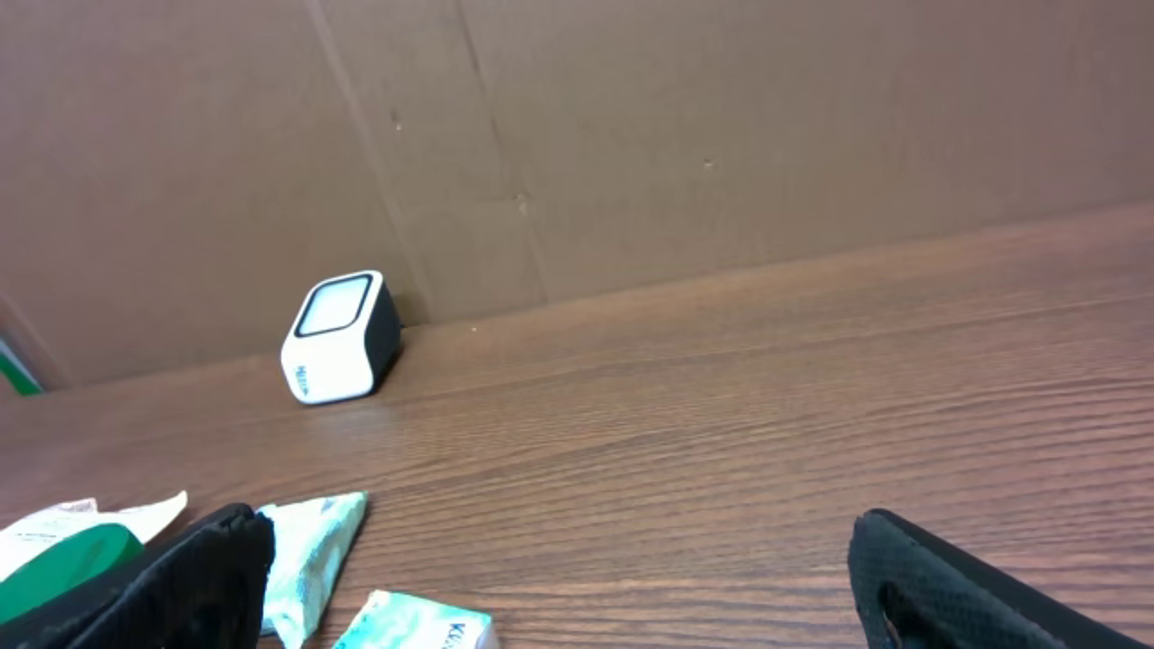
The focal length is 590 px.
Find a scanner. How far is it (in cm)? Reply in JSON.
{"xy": [345, 338], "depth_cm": 55.3}
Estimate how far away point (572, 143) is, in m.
0.58
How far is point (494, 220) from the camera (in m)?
0.63
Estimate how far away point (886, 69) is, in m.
0.50
